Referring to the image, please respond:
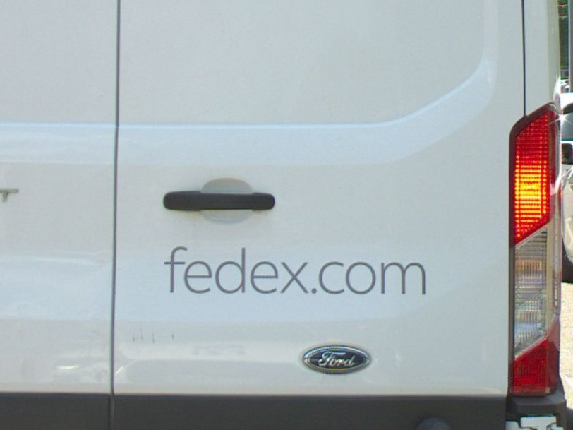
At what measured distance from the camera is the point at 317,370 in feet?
16.8

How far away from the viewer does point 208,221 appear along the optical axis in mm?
5138

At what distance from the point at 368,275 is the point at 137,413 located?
1.87 ft

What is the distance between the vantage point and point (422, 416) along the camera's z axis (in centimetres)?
518

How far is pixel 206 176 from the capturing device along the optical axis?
5.19 m

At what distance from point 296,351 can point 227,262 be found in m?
0.24

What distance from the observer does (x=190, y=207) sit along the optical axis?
5.15 m

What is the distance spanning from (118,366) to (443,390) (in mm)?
693

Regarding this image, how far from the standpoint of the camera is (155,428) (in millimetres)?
5129

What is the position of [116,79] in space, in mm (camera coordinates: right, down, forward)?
(-365, -290, 5201)

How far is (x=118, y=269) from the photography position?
5085 mm

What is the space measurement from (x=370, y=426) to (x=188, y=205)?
1.99ft

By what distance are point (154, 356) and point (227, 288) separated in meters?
0.21

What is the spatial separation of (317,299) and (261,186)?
27 centimetres

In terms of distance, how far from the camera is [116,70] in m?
5.21

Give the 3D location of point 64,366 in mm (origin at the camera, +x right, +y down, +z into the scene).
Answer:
(-472, 320, 5160)

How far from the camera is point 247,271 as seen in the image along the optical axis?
5.15m

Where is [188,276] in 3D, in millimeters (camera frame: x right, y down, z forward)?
(-209, 130, 5179)
